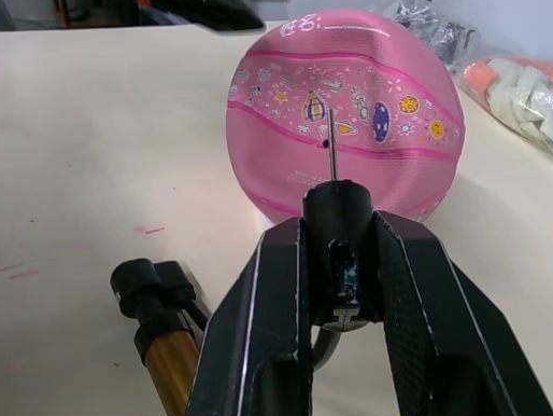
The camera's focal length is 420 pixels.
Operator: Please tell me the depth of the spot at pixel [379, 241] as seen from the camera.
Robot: 9.0cm
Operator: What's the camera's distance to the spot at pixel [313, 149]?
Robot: 28.7cm
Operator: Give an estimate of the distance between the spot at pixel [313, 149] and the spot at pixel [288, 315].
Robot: 23.1cm
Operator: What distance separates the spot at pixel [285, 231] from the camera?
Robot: 9.0cm
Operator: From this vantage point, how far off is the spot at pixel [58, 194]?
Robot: 34.6cm
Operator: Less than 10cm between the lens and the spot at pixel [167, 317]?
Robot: no
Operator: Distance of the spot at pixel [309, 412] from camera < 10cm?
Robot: yes
